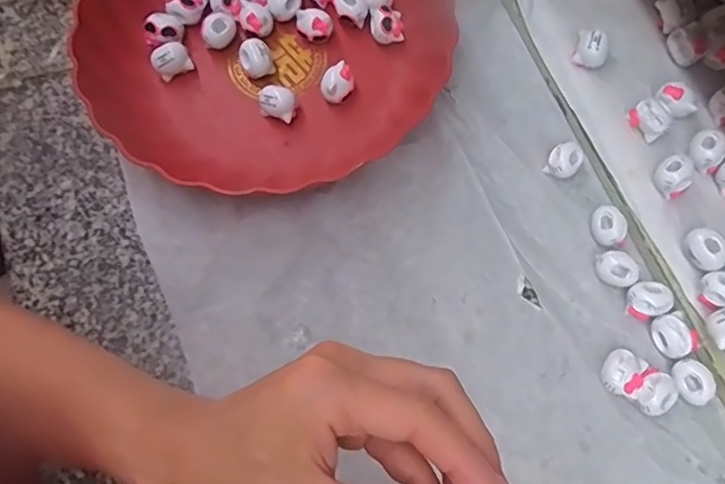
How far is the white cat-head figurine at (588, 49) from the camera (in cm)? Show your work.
Opposite edges: (593, 29), (593, 70)
Physical size ≈ 2.8 cm
Size in pixels = 70 - 29 = 41 px
Focal length ≈ 570 px
Distance from the camera = focal length × physical size / size in pixels = 570 × 2.8 / 41 = 38.9 cm
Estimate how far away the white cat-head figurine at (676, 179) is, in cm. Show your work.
Opposite edges: (657, 189), (691, 160)
Physical size ≈ 2.8 cm
Size in pixels = √((691 - 657)² + (189 - 160)²) = 45 px
Distance from the camera = focal length × physical size / size in pixels = 570 × 2.8 / 45 = 35.5 cm
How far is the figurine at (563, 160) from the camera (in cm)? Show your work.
Opposite edges: (546, 160), (585, 160)
Physical size ≈ 2.6 cm
Size in pixels = 585 - 546 = 39 px
Distance from the camera = focal length × physical size / size in pixels = 570 × 2.6 / 39 = 38.0 cm
